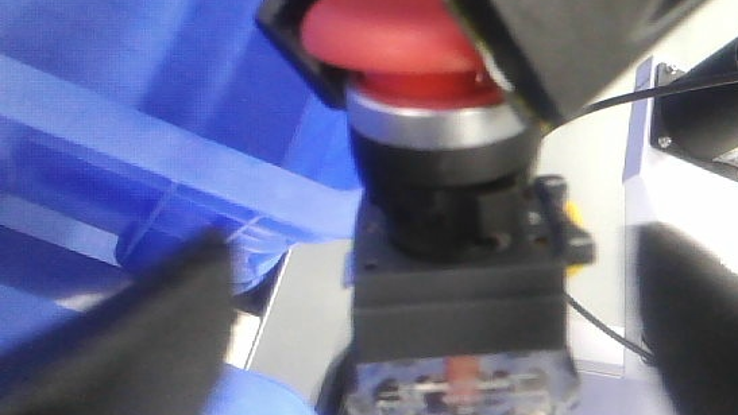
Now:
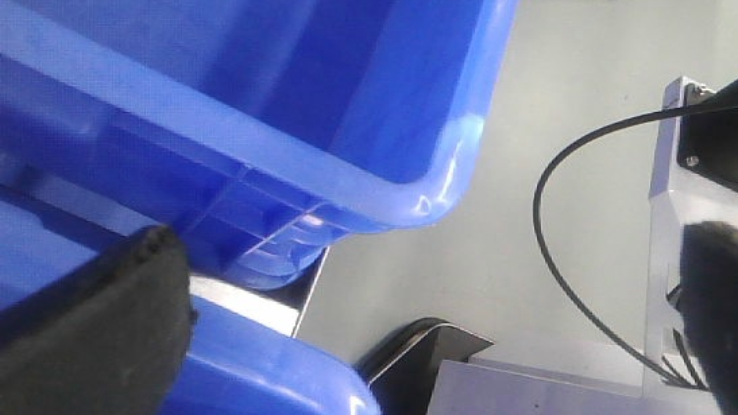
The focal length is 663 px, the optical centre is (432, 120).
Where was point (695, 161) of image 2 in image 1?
[668, 141]
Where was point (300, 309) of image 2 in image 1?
[261, 316]
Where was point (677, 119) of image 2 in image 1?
[649, 100]
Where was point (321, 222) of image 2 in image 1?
[269, 233]
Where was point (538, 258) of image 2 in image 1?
hidden
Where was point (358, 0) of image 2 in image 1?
out of view
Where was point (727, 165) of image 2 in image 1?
[700, 144]
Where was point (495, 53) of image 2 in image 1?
hidden
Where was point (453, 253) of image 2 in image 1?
hidden
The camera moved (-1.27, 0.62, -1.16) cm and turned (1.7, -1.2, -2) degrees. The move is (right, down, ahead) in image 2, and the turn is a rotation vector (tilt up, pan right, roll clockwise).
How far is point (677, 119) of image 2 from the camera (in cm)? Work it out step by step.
Same point in image 1: (649, 100)
Lens distortion: small
Corrected for the turn = (649, 100) rotated by (-1.7, 1.2, 2) degrees = (665, 127)
Parallax in x = 665 - 677 = -12 px
Pixels from centre = 665 - 432 = 233 px
Depth = (focal length · move right - pixels from centre · move ahead) / parallax = (663 · (-1.27) - 233 · (-1.16)) / (-12) = (-842.01 - (-270.28)) / (-12) = -571.73 / (-12) = 47.6 cm
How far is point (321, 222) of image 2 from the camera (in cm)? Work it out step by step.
Same point in image 1: (269, 233)
Lens distortion: small
Corrected for the turn = (269, 233) rotated by (-1.7, 1.2, 2) degrees = (279, 247)
Parallax in x = 279 - 321 = -42 px
Pixels from centre = 279 - 432 = -153 px
Depth = (focal length · move right - pixels from centre · move ahead) / parallax = (663 · (-1.27) - (-153) · (-1.16)) / (-42) = (-842.01 - 177.48) / (-42) = -1019.49 / (-42) = 24.3 cm
